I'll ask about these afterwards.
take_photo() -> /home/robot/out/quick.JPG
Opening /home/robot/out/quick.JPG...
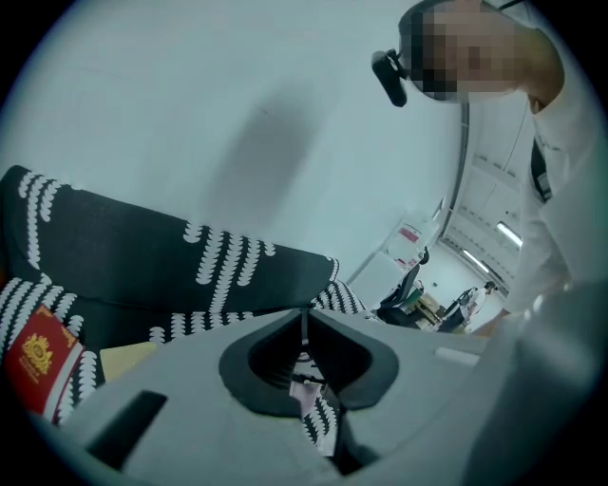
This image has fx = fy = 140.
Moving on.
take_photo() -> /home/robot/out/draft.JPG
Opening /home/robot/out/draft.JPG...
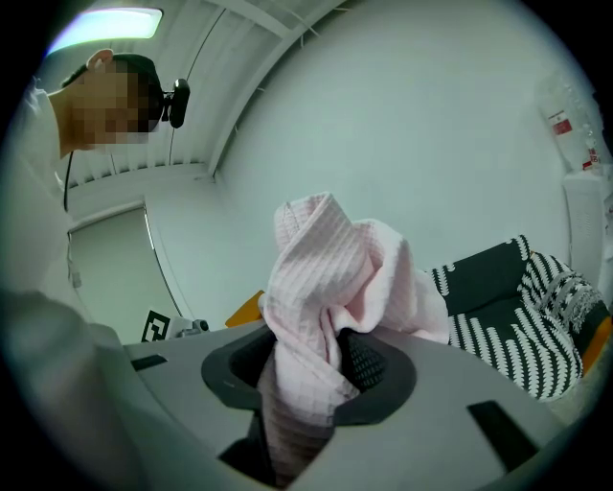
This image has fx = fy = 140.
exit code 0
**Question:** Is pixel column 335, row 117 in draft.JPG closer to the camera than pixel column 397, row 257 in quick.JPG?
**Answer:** Yes

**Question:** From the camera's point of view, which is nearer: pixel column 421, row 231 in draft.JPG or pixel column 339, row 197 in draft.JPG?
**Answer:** Pixel column 421, row 231 in draft.JPG

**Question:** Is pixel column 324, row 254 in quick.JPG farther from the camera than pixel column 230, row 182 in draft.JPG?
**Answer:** No

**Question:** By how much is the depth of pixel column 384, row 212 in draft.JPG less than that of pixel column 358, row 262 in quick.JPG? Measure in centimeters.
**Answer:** 30.2 cm

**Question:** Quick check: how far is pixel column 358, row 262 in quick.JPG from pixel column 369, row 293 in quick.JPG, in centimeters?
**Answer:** 32.8 cm

